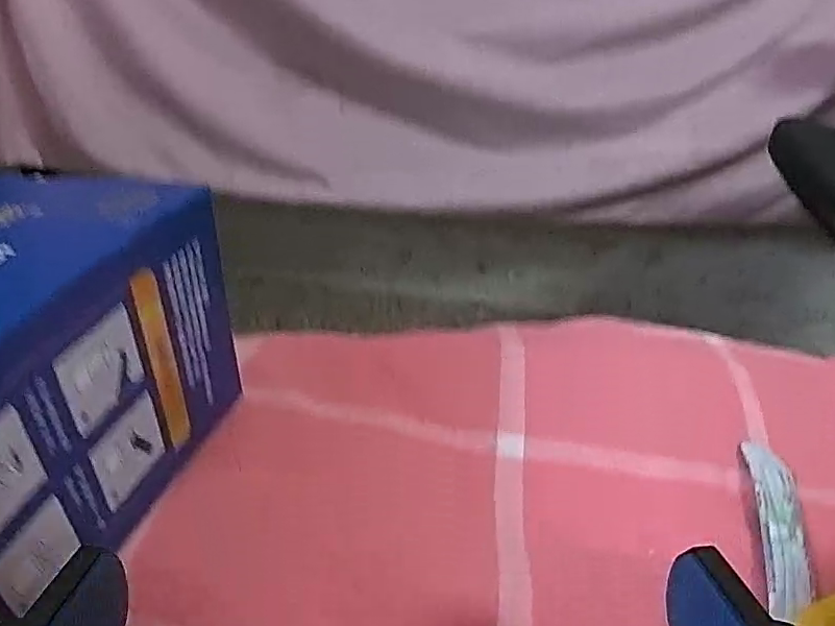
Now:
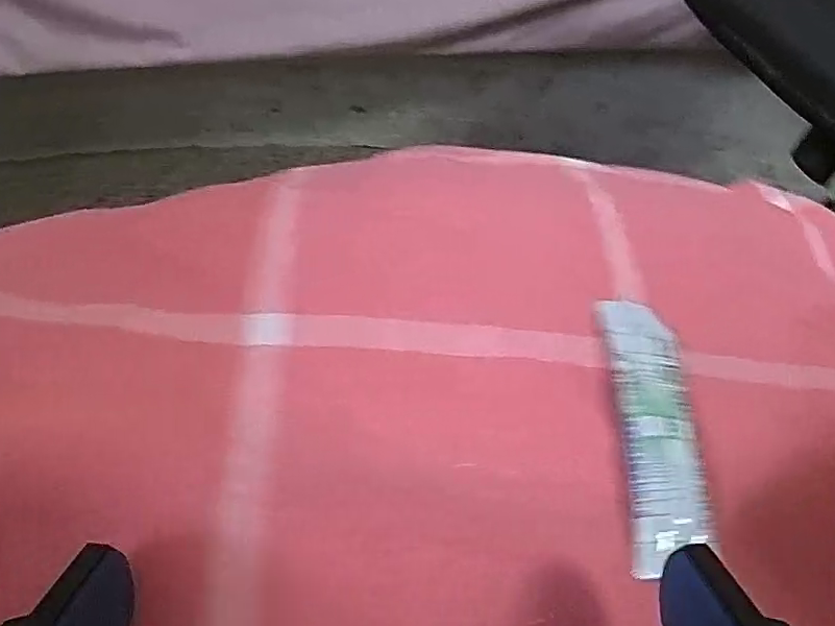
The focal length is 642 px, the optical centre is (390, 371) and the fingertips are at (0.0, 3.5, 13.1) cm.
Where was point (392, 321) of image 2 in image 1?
[595, 447]
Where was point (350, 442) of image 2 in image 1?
[575, 530]
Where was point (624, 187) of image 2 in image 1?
[752, 359]
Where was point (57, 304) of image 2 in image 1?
[336, 404]
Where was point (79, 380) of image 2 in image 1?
[366, 464]
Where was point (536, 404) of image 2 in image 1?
[698, 514]
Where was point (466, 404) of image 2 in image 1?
[653, 509]
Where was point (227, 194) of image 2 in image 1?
[460, 339]
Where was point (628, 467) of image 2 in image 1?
[764, 561]
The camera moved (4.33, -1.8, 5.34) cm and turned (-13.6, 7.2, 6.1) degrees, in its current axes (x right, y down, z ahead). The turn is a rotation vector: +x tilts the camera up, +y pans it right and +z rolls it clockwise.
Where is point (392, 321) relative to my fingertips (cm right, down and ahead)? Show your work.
Same point in image 1: (595, 447)
Lens distortion: too large to triangulate
Depth ≈ 16.5 cm
Right of the camera = (x - centre x) × depth / focal length = (392 - 390) × 16.5 / 642 = 0.1 cm
Down from the camera = (y - centre y) × depth / focal length = (321 - 371) × 16.5 / 642 = -1.3 cm
Offset = (right, down, depth) - fingertips = (0.1, -1.3, 16.5) - (0.0, 3.5, 13.1) = (0.1, -4.8, 3.4) cm
Between the fingers? no
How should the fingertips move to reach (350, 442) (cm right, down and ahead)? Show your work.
Same point in image 1: (575, 530)
Lens distortion: too large to triangulate
Depth ≈ 13.9 cm
Right of the camera = (x - centre x) × depth / focal length = (350 - 390) × 13.9 / 642 = -0.9 cm
Down from the camera = (y - centre y) × depth / focal length = (442 - 371) × 13.9 / 642 = 1.5 cm
Offset = (right, down, depth) - fingertips = (-0.9, 1.5, 13.9) - (0.0, 3.5, 13.1) = (-0.9, -2.0, 0.8) cm
Between the fingers? maybe
